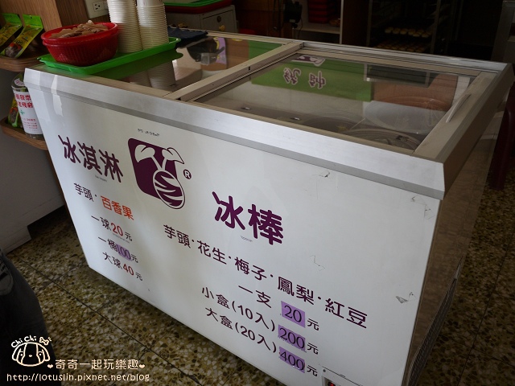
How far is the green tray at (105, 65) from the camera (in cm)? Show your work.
Edges: (40, 61), (180, 42)
Real size: about 45.4 cm
Size in pixels = sqrt((180 - 40)^2 + (61 - 42)^2) = 141 px
Focal length: about 420 px
Distance = focal length * real size / size in pixels = 420 * 45.4 / 141 = 135.2 cm
